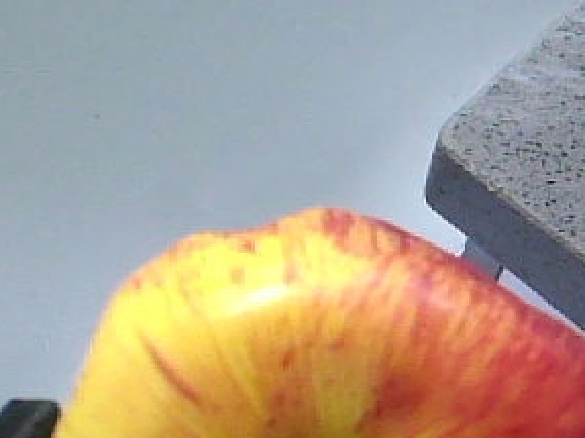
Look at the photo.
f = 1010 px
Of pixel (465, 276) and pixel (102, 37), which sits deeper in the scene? pixel (102, 37)
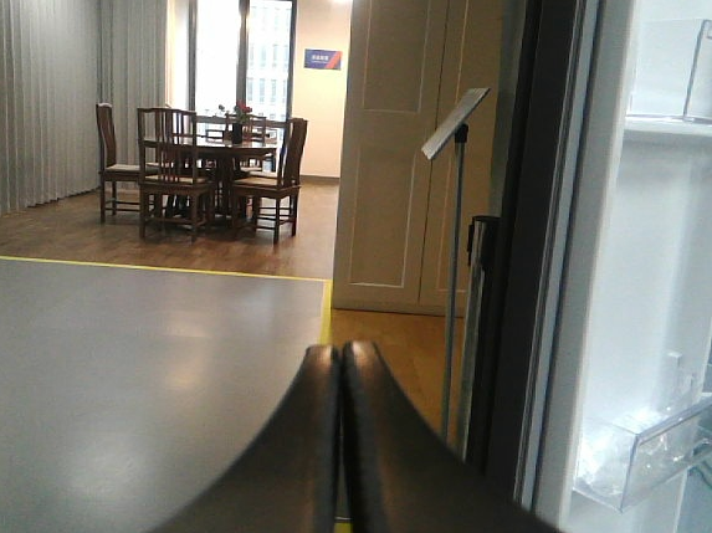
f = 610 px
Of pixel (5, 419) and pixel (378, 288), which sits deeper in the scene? pixel (378, 288)
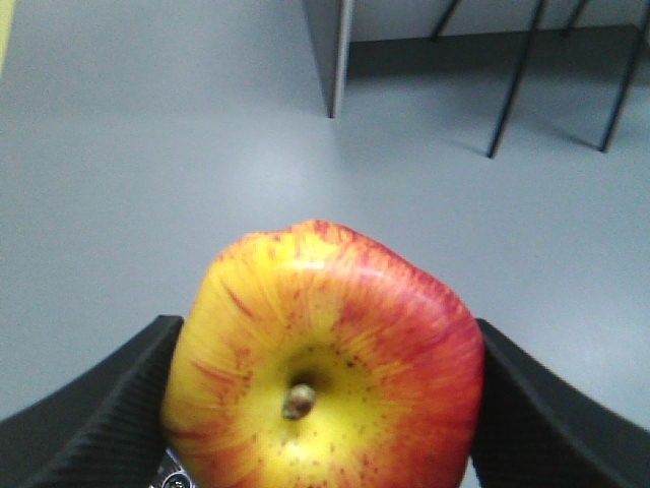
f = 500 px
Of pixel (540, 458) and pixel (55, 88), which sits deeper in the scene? pixel (55, 88)
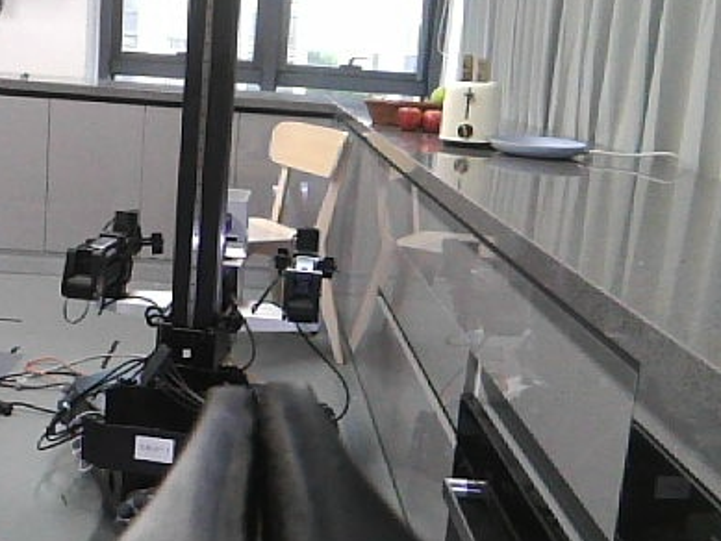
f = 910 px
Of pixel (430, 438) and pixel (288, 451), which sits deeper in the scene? pixel (430, 438)
